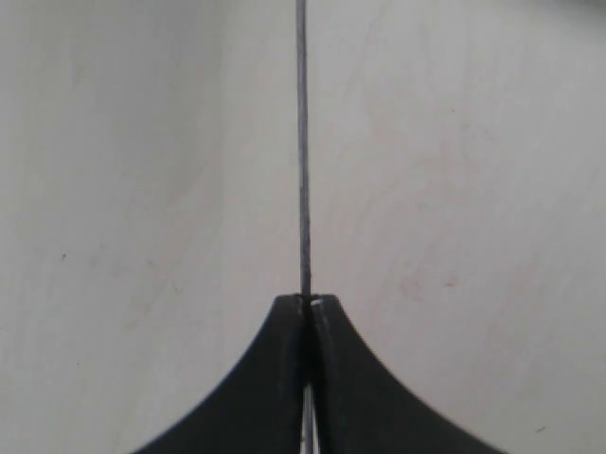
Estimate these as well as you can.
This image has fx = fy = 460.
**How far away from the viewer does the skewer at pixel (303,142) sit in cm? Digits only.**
18.2

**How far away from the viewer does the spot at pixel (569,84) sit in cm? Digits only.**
15.3

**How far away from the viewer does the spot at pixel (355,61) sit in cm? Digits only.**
17.1

